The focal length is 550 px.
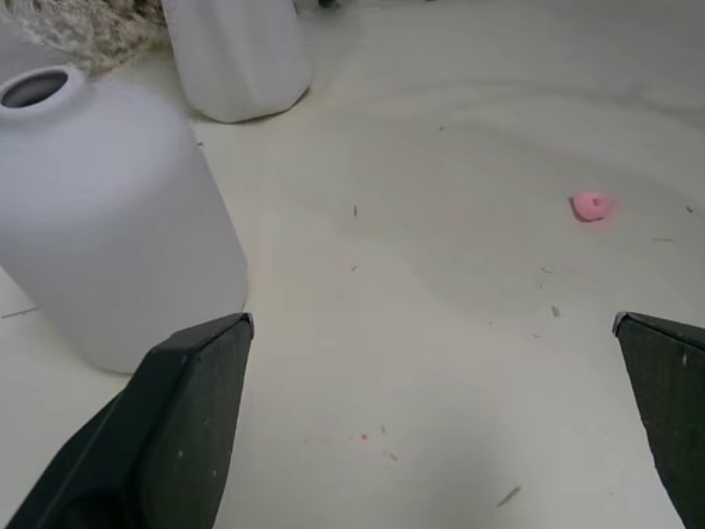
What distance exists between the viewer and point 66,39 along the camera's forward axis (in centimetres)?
39.1

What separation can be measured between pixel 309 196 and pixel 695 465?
0.217 meters

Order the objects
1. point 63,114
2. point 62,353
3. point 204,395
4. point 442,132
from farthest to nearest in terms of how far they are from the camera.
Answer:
point 442,132 → point 62,353 → point 63,114 → point 204,395

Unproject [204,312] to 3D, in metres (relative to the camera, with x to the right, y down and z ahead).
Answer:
(-0.053, 0.018, 0.203)

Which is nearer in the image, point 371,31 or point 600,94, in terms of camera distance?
point 600,94

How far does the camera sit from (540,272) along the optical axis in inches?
8.70

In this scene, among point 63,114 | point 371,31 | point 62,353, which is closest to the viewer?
point 63,114

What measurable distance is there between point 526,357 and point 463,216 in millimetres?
78

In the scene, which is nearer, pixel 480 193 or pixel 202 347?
pixel 202 347

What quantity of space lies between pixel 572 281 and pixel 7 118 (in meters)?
0.197

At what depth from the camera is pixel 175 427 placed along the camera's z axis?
0.221 feet

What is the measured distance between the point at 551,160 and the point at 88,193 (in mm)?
205

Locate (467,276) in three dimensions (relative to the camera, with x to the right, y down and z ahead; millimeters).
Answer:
(47, 5, 224)

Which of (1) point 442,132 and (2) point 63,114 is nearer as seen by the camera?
(2) point 63,114

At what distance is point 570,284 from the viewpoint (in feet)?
0.704

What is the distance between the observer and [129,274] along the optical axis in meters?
0.174

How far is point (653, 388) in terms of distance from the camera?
8.6 centimetres

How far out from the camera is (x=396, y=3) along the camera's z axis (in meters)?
0.402

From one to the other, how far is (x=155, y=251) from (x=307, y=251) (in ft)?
0.267

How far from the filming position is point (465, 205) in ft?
0.831

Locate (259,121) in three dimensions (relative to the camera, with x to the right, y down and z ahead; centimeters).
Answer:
(-5.3, -8.1, 32.2)

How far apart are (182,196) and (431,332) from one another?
10.0cm

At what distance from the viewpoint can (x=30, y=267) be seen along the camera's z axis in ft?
0.551
